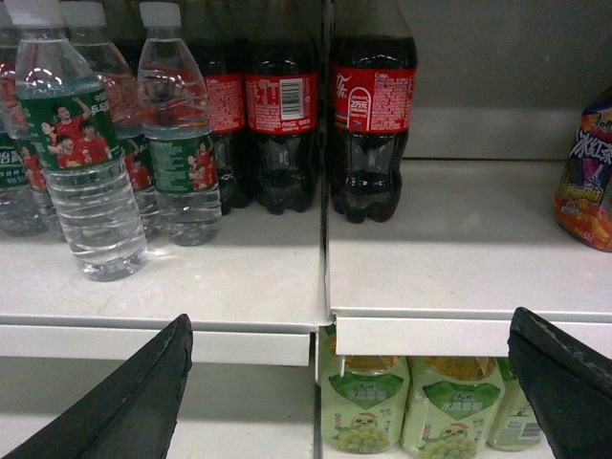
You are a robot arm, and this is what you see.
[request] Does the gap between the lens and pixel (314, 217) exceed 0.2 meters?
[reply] Yes
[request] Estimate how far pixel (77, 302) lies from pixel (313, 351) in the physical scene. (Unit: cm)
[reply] Approx. 20.7 centimeters
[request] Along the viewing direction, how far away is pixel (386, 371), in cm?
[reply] Approx. 39.4 centimeters
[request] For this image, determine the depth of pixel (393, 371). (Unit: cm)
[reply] Approx. 39.7 centimeters
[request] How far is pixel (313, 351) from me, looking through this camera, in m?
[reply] Approx. 0.323 meters
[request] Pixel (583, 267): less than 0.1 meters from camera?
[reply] No
